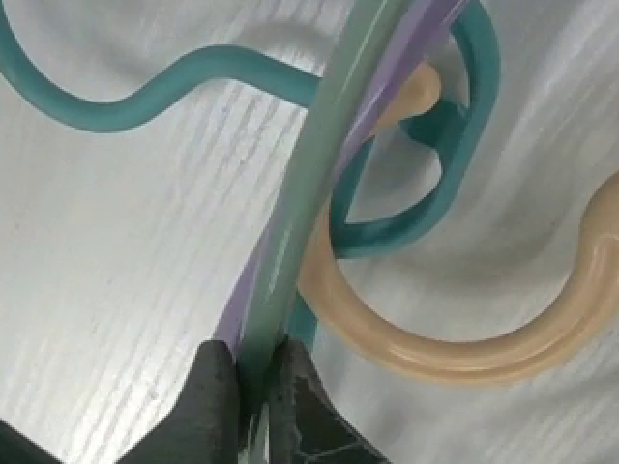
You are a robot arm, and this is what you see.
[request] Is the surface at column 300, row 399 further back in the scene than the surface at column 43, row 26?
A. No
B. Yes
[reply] A. No
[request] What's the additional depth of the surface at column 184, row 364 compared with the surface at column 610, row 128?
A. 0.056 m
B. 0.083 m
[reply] A. 0.056 m
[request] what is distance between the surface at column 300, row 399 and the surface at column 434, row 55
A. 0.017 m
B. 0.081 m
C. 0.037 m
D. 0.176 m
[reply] B. 0.081 m
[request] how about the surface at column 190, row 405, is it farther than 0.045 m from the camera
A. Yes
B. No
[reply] A. Yes
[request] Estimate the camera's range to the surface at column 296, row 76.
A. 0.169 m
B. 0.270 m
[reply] A. 0.169 m
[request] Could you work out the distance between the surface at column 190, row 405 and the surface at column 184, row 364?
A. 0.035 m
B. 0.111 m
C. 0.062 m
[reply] B. 0.111 m
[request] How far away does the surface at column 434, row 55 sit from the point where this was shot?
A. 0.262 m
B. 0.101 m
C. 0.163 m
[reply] C. 0.163 m
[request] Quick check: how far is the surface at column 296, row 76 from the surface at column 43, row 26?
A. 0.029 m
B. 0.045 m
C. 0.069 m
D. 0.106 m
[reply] C. 0.069 m
